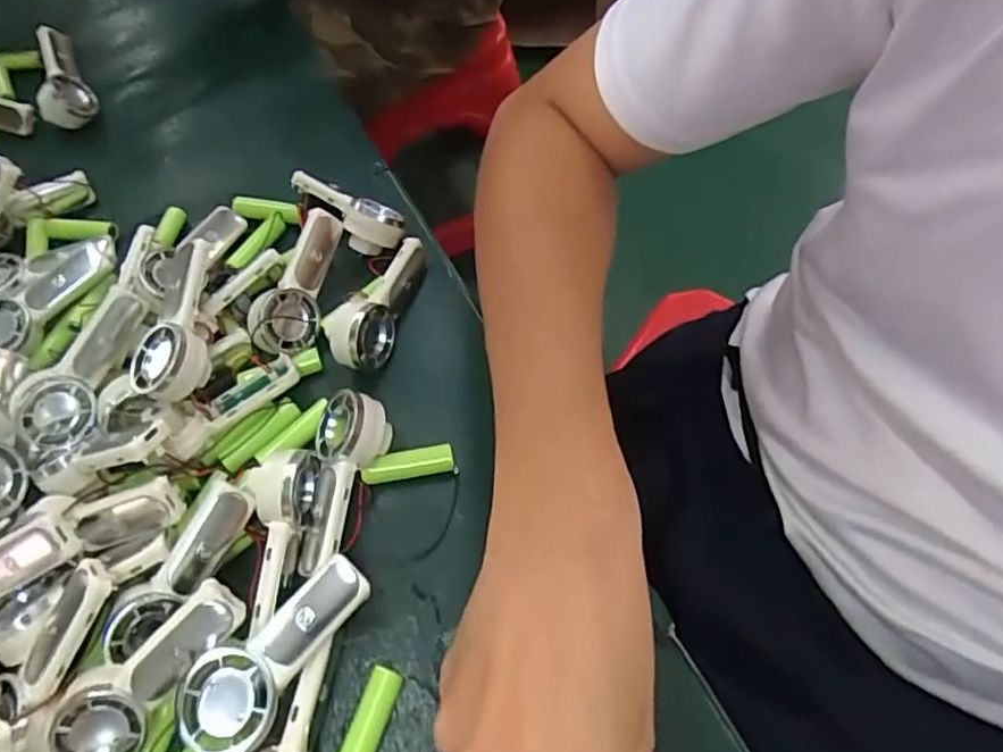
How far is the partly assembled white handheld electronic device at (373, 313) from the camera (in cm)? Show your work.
Opposite edges: (329, 351), (426, 256)
Real size ≈ 8.3 cm
Size in pixels = √((426 − 329)² + (351 − 256)²) = 136 px
Focal length ≈ 670 px
Depth = focal length × real size ÷ size in pixels = 670 × 8.3 ÷ 136 = 40.9 cm
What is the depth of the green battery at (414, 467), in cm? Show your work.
Opposite edges: (361, 473), (454, 457)
Real size ≈ 5.1 cm
Size in pixels = √((454 − 361)² + (473 − 457)²) = 94 px
Depth = focal length × real size ÷ size in pixels = 670 × 5.1 ÷ 94 = 36.4 cm
